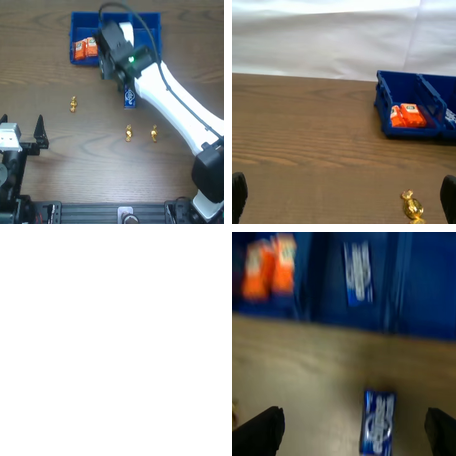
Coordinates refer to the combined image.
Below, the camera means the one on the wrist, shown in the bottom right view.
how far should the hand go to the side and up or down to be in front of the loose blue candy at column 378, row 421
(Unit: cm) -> right: 2.2 / down: 11.0
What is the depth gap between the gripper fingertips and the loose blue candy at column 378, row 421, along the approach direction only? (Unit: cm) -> 8.9
